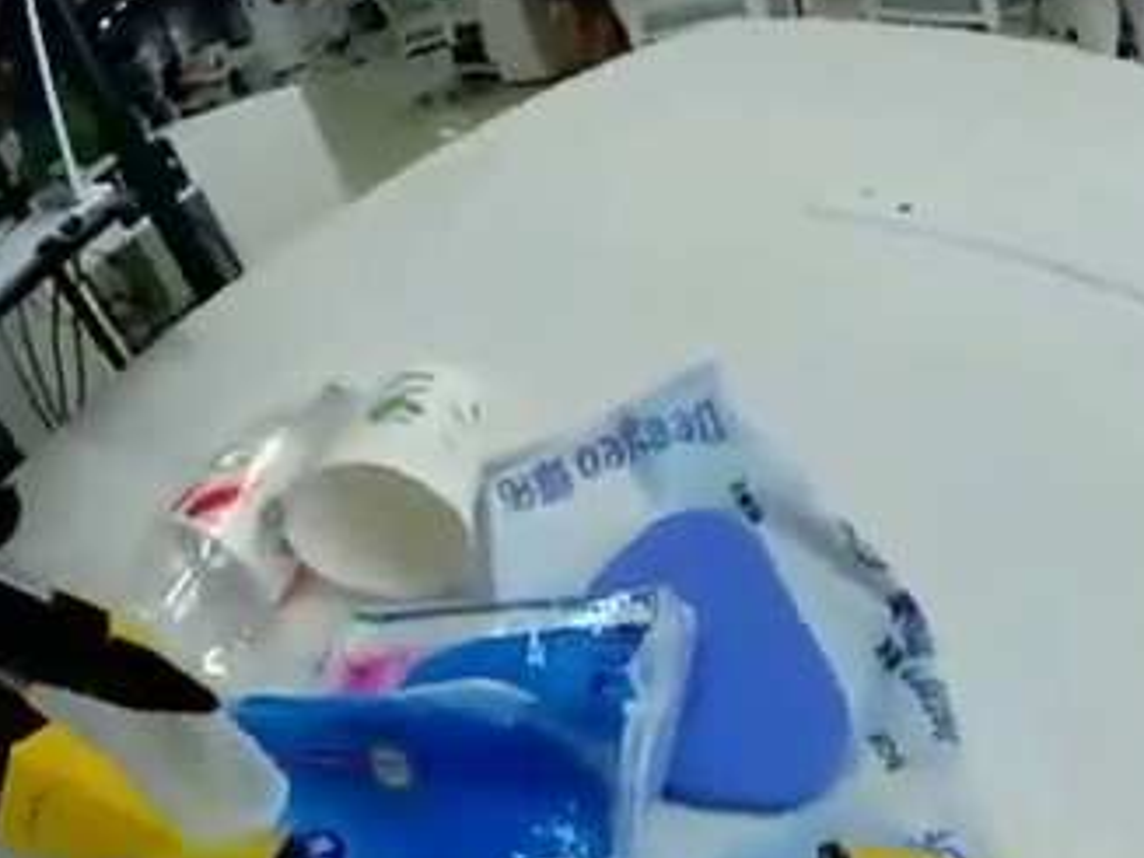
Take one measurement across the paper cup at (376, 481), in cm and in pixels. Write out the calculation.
True size ≈ 6.1 cm
Edges: (305, 477), (476, 488)
Size in the image = √((476 − 305)² + (488 − 477)²) = 171 px
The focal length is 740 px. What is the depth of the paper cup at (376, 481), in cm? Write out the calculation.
Depth = focal length × true size ÷ size in the image = 740 × 6.1 ÷ 171 = 26.4 cm
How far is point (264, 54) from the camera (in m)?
4.57
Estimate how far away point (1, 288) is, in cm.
43.1
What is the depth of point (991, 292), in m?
0.32
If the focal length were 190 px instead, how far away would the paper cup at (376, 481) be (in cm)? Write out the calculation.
Depth = focal length × true size ÷ size in the image = 190 × 6.1 ÷ 171 = 6.8 cm
